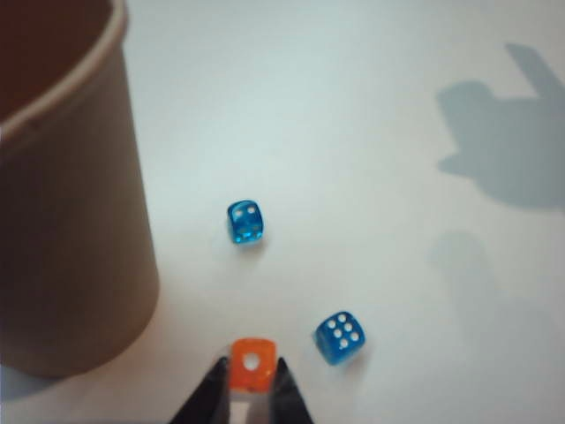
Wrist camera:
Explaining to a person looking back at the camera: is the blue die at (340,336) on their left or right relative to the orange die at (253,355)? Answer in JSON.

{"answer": "left"}

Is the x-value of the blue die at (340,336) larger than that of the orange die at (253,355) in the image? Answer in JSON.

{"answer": "yes"}

